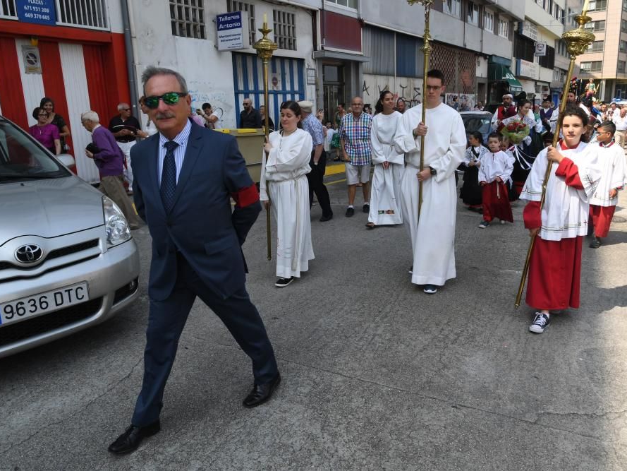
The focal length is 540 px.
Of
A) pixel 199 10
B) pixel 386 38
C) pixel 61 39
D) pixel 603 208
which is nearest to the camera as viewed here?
pixel 603 208

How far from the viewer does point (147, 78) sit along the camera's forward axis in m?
2.68

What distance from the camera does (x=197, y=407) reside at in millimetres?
3178

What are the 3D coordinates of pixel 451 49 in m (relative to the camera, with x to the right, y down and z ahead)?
(7.02, -9.47, 27.35)

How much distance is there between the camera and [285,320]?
174 inches

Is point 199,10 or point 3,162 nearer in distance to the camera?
point 3,162

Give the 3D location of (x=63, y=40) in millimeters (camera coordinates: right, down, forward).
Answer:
(-4644, -3622, 10127)

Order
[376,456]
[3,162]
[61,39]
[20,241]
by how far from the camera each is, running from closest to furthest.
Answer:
1. [376,456]
2. [20,241]
3. [3,162]
4. [61,39]

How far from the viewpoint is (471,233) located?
7299 millimetres

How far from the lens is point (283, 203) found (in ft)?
17.6

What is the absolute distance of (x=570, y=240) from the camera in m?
4.02

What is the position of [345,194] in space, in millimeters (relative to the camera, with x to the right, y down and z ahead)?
(624, -803, 10567)

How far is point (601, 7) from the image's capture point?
67844 millimetres

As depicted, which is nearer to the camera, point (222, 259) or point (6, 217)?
point (222, 259)

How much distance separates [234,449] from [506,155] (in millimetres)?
6402

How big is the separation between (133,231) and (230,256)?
17.4 feet

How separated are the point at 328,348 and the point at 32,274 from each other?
1.99m

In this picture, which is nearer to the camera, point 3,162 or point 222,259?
point 222,259

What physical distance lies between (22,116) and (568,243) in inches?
368

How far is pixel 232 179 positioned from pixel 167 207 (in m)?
0.35

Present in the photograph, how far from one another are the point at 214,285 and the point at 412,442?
1306 millimetres

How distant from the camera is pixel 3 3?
29.7 ft

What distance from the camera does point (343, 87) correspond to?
752 inches
